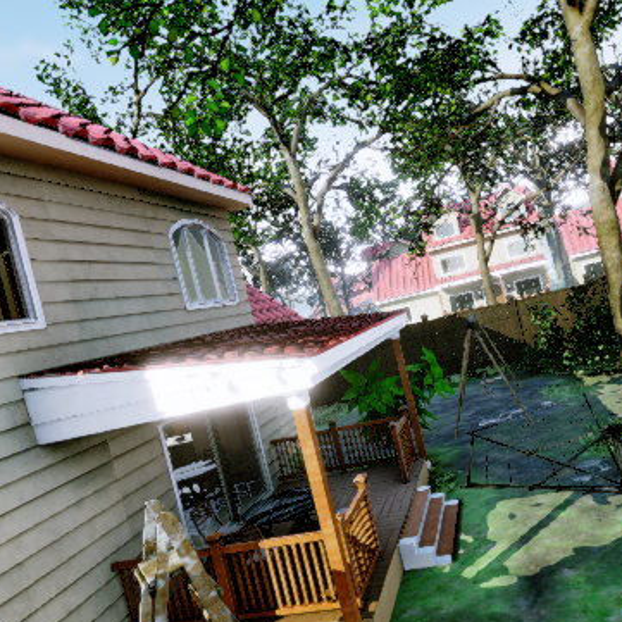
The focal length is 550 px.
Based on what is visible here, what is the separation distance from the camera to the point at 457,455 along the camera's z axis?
1105 centimetres

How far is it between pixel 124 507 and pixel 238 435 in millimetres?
4941

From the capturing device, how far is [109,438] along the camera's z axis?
7134 millimetres

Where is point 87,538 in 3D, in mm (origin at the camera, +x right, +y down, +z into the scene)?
(-2436, 2531, 6425)

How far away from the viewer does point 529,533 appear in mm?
7056

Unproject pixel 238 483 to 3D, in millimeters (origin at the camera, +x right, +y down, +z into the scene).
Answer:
(-1475, 3703, 12041)

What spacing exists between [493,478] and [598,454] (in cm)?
187

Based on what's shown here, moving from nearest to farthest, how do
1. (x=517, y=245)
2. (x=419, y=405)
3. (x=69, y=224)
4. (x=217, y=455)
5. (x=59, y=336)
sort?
1. (x=59, y=336)
2. (x=69, y=224)
3. (x=217, y=455)
4. (x=419, y=405)
5. (x=517, y=245)

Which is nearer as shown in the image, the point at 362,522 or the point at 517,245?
the point at 362,522

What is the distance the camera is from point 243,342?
7.38m

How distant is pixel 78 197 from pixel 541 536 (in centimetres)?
753

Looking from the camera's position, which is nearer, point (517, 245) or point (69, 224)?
point (69, 224)

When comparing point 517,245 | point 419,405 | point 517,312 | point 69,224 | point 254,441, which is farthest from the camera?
point 517,245

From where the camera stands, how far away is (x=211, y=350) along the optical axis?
6564 millimetres

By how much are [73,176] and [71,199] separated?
35 cm

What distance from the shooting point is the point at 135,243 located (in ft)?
28.1

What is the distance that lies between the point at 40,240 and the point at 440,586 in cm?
626

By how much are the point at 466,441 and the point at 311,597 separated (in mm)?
6476

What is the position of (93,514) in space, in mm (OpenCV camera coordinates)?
(-2425, 2325, 6595)

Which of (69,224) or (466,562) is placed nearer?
(466,562)

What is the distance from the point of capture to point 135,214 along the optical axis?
874 cm

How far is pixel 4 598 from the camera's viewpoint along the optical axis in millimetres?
5389

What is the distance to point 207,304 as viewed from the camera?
10167 millimetres
